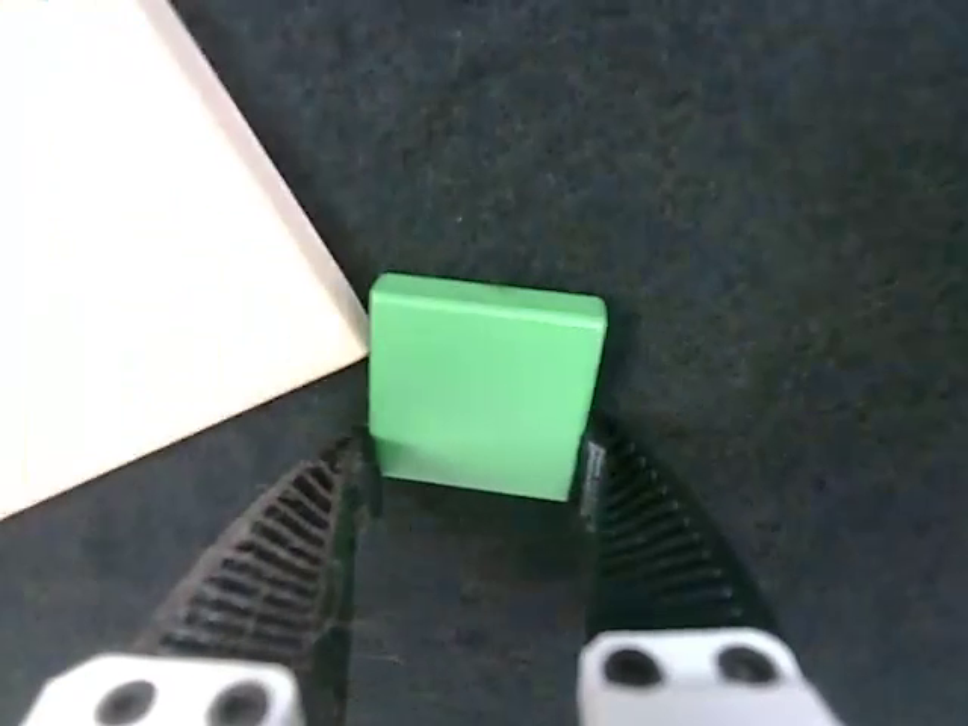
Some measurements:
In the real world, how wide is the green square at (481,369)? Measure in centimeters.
That'd be about 3.6cm.
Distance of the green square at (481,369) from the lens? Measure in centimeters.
The depth is 10.8cm.
